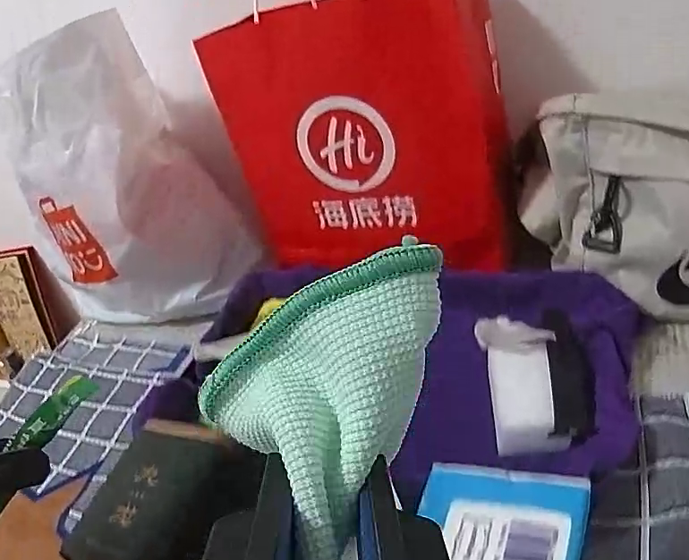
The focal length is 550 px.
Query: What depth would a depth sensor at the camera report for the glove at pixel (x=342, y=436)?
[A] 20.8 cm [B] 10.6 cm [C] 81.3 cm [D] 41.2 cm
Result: [B] 10.6 cm
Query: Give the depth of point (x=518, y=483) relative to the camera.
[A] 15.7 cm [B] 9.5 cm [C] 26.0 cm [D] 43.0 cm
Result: [C] 26.0 cm
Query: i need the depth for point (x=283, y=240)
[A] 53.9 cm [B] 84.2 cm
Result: [A] 53.9 cm
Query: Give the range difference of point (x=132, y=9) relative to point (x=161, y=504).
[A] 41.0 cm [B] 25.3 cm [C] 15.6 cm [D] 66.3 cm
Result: [B] 25.3 cm
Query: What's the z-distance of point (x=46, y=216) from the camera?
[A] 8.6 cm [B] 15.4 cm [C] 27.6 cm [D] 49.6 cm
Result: [D] 49.6 cm
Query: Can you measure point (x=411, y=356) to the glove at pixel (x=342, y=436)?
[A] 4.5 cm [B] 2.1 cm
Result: [B] 2.1 cm
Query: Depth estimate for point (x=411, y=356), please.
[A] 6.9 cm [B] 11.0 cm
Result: [B] 11.0 cm
